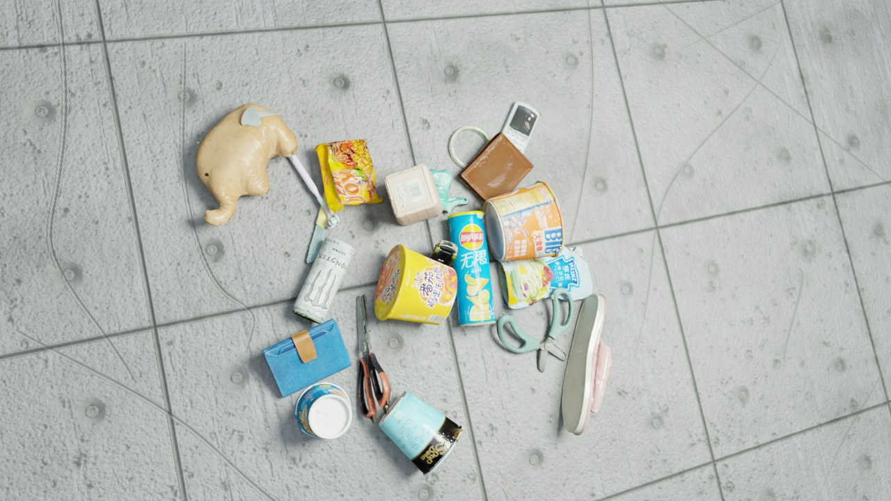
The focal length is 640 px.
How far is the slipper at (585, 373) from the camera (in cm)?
121.9
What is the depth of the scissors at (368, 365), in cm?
111.7
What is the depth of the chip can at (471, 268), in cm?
119.4
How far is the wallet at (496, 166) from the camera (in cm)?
124.3
